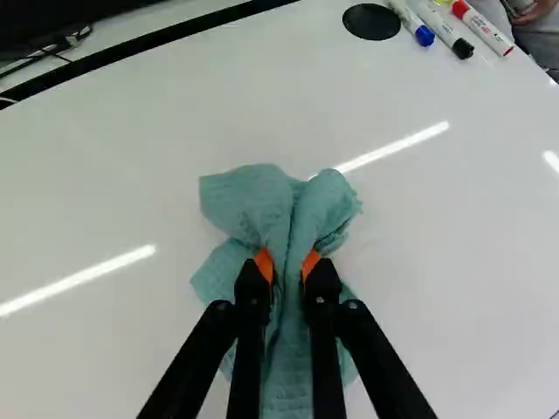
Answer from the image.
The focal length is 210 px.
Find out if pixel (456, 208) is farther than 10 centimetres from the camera yep
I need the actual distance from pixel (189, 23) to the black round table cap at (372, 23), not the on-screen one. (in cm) 28.2 centimetres
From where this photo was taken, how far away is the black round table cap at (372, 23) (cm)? 31.5 centimetres
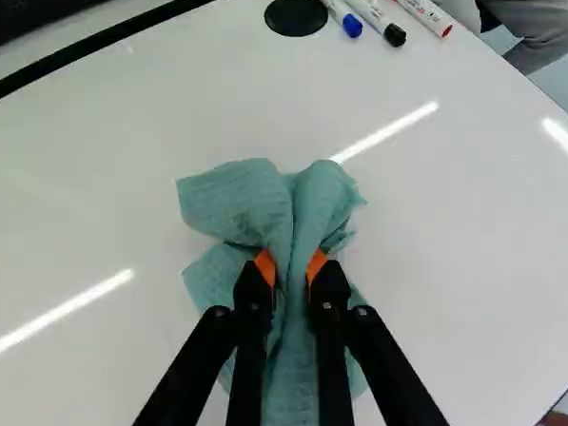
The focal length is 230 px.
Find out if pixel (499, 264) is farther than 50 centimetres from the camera nope
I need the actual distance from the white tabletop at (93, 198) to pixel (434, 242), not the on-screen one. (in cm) 34.2 centimetres
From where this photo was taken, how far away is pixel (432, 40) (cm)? 30.1 centimetres
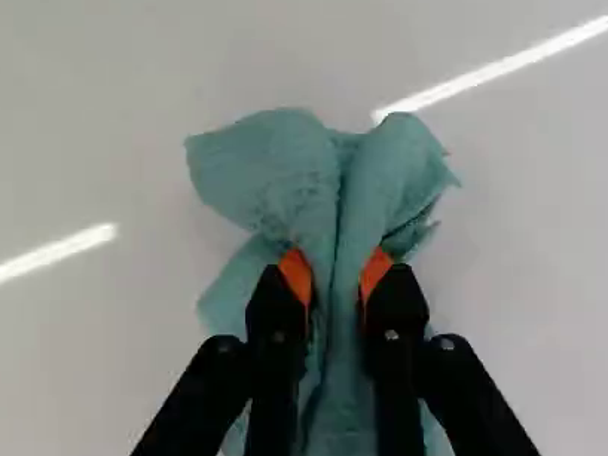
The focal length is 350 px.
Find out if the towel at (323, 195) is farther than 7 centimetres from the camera yep
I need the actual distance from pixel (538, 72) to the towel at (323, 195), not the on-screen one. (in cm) 22.6 centimetres
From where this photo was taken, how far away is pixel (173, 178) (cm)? 25.6 centimetres
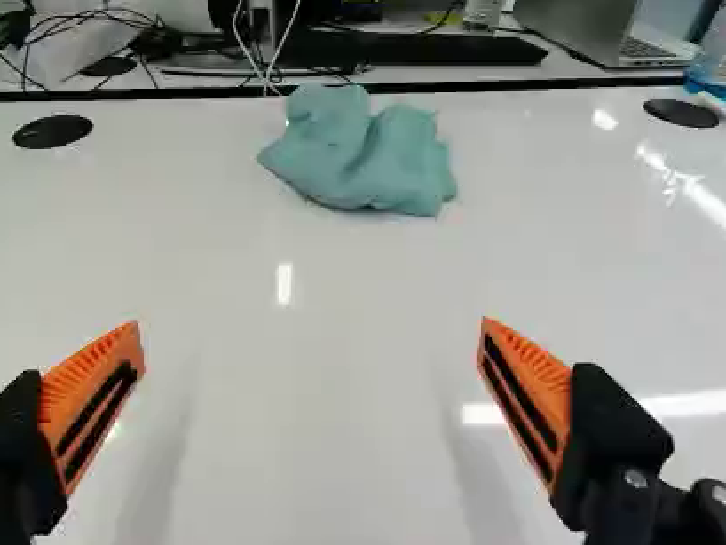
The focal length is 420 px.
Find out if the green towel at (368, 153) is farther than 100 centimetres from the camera nope
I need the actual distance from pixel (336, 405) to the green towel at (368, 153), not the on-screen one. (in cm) 26.5 centimetres
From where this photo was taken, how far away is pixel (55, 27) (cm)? 50.9 centimetres
